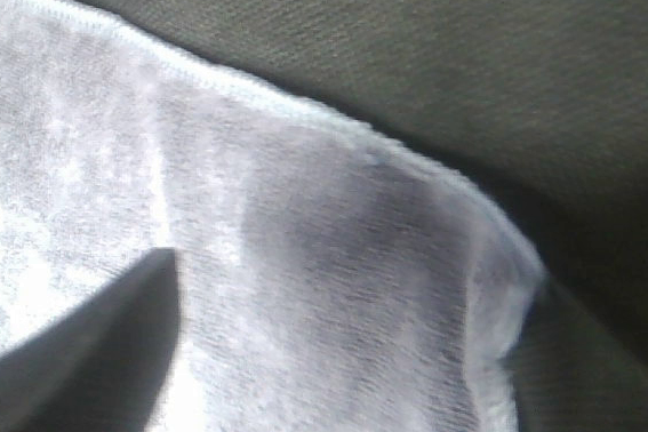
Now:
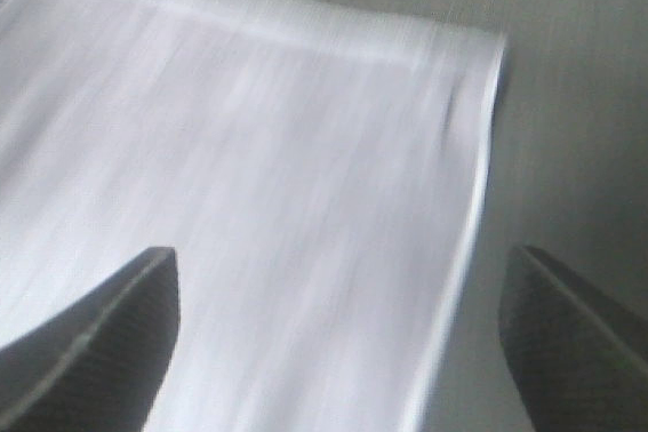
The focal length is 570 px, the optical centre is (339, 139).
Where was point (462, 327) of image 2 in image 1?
out of view
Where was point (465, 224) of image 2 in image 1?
out of view
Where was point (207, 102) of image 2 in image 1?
out of view
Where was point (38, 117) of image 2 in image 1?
out of view
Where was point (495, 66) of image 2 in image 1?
out of view
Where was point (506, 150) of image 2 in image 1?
out of view
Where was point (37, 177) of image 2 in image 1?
out of view
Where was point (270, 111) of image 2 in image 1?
out of view
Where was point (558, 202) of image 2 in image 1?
out of view
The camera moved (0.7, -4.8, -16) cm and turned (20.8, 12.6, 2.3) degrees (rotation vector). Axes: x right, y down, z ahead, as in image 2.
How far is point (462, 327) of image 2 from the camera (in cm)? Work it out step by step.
Match in image 1: out of view, so can't triangulate
Estimated depth ≈ 26.8 cm
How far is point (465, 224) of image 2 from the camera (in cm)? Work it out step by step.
Match in image 1: out of view, so can't triangulate
Estimated depth ≈ 27.5 cm
